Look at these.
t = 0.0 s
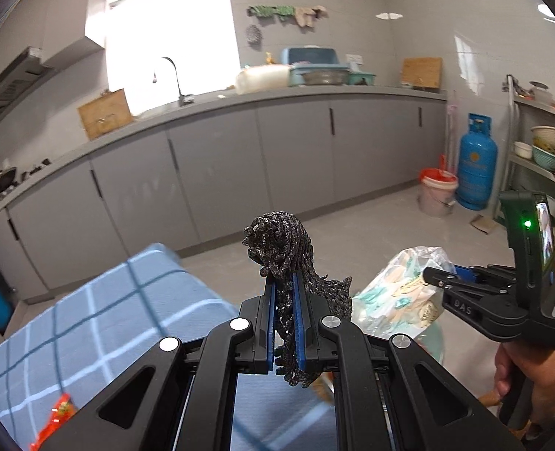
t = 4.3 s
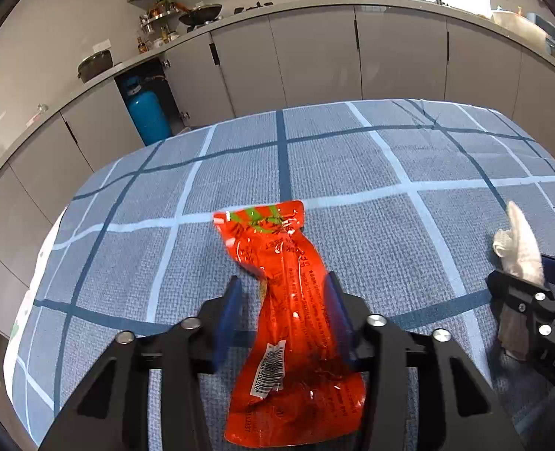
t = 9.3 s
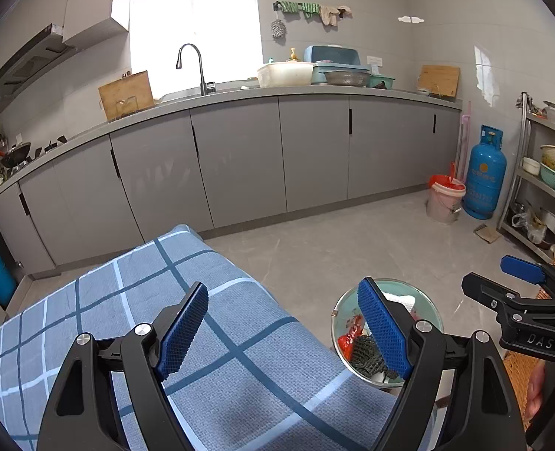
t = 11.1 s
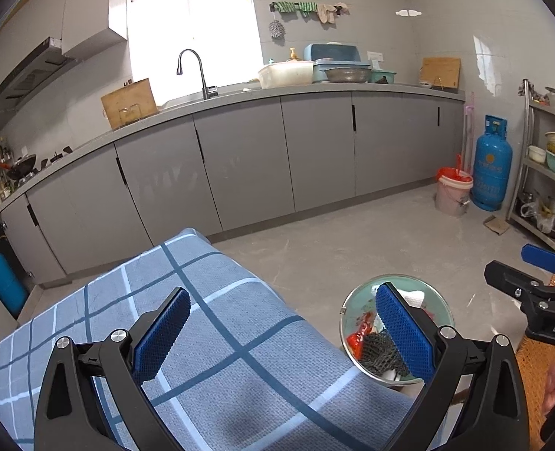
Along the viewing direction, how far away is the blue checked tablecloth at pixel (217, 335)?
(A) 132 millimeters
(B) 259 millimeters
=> (B)
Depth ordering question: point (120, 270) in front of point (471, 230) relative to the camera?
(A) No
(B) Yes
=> (B)
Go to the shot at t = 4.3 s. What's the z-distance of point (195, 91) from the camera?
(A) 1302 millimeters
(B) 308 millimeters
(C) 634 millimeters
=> (A)
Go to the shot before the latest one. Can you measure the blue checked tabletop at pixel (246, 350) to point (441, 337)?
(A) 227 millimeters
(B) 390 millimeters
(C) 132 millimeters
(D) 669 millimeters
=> (A)
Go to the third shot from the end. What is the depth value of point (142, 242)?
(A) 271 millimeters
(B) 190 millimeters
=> (B)
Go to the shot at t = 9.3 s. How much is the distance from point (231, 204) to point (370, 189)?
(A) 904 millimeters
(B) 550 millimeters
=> (A)
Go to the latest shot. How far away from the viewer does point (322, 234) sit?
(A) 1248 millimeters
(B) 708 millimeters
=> (A)
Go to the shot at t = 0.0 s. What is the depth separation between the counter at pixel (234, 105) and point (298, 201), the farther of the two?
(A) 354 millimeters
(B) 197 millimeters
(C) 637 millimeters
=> (A)
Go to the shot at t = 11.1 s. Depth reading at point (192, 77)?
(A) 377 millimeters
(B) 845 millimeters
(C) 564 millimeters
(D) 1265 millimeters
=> (D)
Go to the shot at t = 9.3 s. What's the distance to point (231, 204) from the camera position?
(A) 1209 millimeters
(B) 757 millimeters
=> (A)
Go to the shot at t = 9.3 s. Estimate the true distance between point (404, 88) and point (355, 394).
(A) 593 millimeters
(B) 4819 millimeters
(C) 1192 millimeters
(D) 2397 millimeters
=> (D)
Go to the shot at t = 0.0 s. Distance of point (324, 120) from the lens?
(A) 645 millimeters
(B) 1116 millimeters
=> (B)
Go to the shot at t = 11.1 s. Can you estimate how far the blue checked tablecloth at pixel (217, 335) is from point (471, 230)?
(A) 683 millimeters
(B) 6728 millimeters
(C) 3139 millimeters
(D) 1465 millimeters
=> (D)
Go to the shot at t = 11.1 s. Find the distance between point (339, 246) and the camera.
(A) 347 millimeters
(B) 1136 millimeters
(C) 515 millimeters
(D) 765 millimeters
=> (B)
